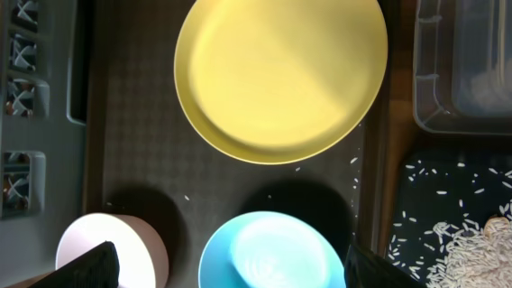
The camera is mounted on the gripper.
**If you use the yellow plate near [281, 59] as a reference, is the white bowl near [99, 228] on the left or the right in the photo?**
left

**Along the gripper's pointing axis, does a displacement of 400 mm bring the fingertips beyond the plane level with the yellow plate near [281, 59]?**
yes

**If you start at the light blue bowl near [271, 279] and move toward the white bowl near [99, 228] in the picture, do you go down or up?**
up

